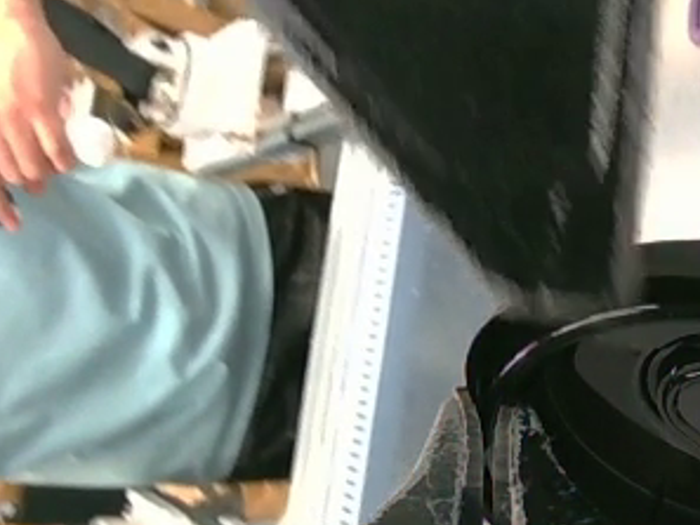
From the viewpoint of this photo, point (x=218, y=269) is 107.7 centimeters away.
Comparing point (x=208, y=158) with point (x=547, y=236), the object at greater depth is point (x=208, y=158).
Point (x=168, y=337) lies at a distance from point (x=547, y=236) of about 100.1 centimeters.
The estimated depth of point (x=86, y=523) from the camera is 115.9 centimeters.
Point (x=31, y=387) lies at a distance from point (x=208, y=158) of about 30.2 centimeters.
